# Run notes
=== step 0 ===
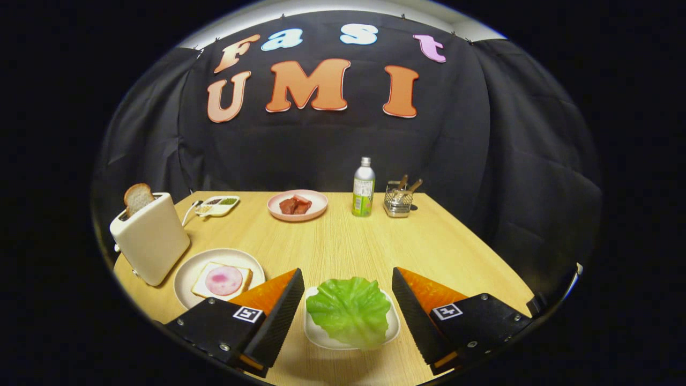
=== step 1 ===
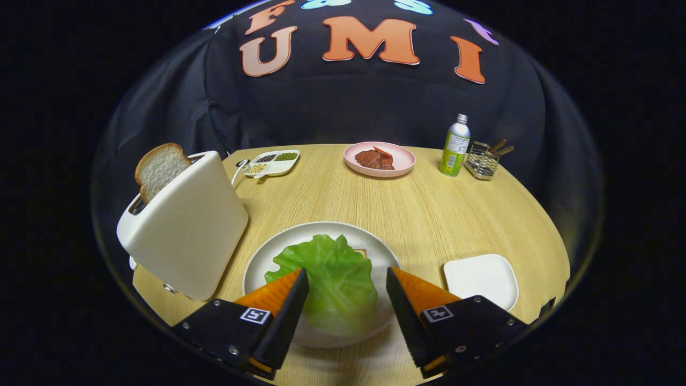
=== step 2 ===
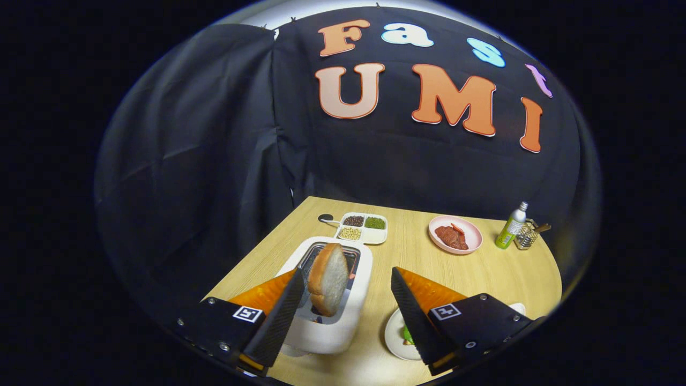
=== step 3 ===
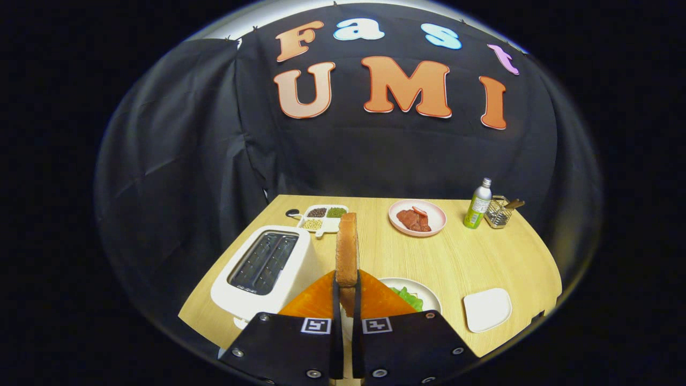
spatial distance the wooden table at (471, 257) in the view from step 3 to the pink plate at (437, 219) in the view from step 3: 21.1 centimetres
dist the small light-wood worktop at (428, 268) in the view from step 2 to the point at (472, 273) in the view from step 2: 13.9 centimetres
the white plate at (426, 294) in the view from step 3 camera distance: 28.8 centimetres
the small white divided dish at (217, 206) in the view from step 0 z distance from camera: 49.4 centimetres
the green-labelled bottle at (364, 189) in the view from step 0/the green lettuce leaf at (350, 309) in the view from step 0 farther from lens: The green-labelled bottle
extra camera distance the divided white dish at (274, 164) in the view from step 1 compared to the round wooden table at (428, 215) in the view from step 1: 15.6 centimetres
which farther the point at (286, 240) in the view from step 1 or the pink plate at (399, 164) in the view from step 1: The pink plate at (399, 164) in the view from step 1
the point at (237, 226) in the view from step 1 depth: 25.5 centimetres
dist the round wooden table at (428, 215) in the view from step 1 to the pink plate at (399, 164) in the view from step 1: 23.0 centimetres
